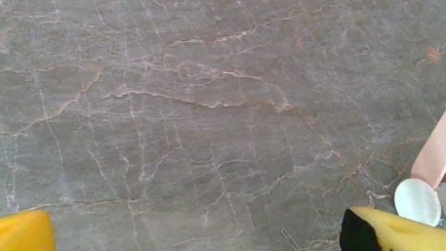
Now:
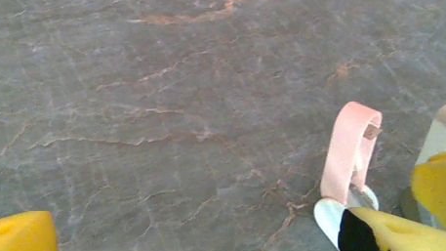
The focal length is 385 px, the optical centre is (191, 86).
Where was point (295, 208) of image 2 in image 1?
[375, 197]
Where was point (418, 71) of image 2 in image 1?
out of view
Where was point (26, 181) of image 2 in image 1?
[99, 131]
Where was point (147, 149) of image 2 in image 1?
[223, 114]
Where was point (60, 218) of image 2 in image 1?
[130, 174]
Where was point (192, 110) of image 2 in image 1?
[271, 79]
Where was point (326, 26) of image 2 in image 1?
[418, 5]
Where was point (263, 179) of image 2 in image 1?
[342, 161]
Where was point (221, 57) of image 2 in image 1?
[303, 25]
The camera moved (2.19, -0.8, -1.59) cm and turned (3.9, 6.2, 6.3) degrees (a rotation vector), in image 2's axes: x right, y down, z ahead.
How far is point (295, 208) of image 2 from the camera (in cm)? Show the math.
Same point in image 1: (375, 197)
Lens distortion: small
With the camera's turn undone = (375, 197) rotated by (-3.9, -6.2, -6.3) degrees = (341, 202)
Shift in x = 341 - 295 = 46 px
Pixels from centre = 341 - 191 = 150 px
Depth = (focal length * move right - pixels from centre * move ahead) / shift = (385 * 2.19 - 150 * (-1.59)) / 46 = (843.15 - (-238.5)) / 46 = 1081.65 / 46 = 23.5 cm
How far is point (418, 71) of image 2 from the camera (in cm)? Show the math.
Same point in image 1: out of view, so can't triangulate
Depth ~ 37.5 cm
